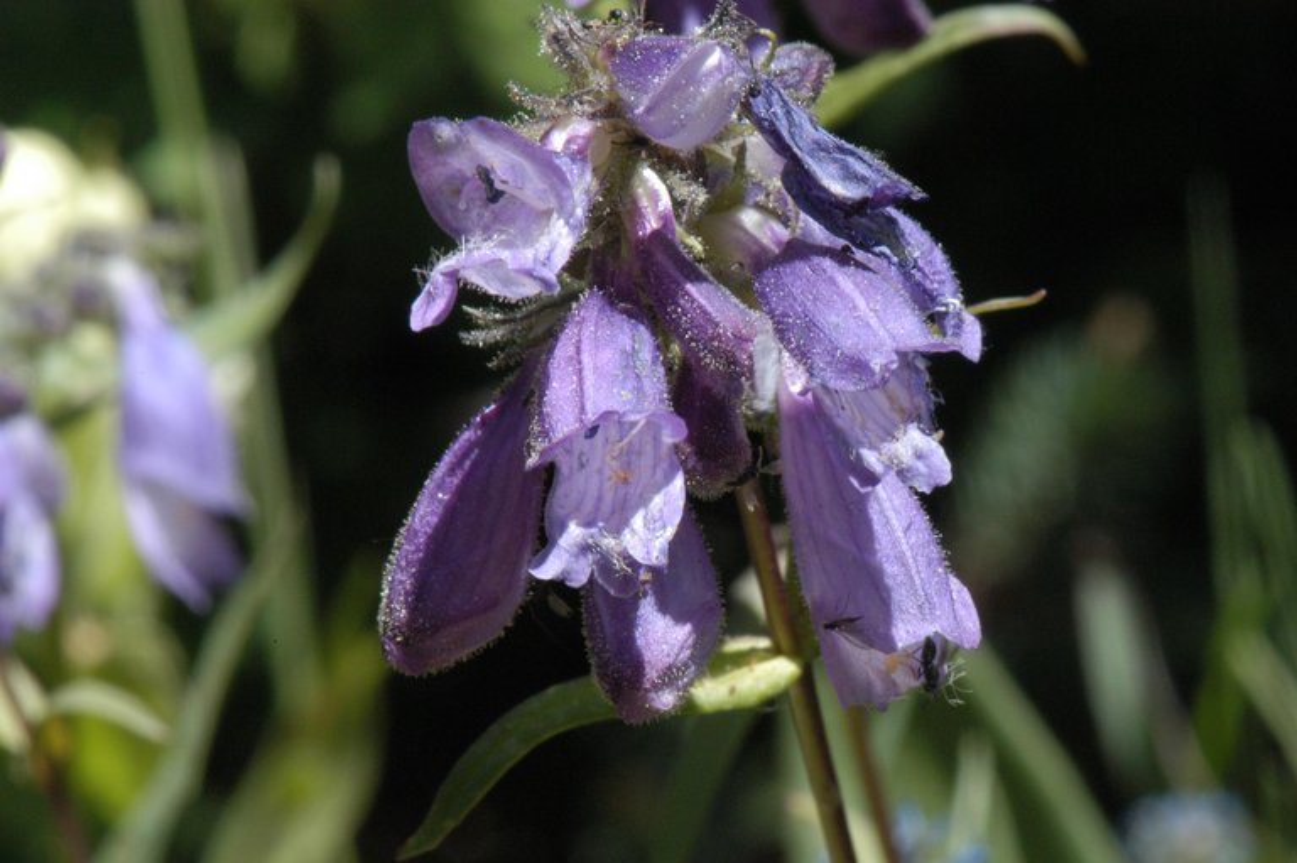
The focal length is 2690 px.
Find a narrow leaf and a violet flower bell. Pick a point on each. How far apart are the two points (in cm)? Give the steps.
Narrow leaf: at (272, 281), depth ~ 19.3 cm
Violet flower bell: at (171, 448), depth ~ 20.8 cm
Offset across the image ~ 1.6 cm
Depth offset = 20.8 - 19.3 = 1.5 cm
Distance = sqrt(offset across the image**2 + depth offset**2) = sqrt(1.6**2 + 1.5**2) = 2.2 cm
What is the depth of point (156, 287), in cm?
21.5
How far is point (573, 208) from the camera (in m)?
0.125
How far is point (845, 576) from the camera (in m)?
0.127
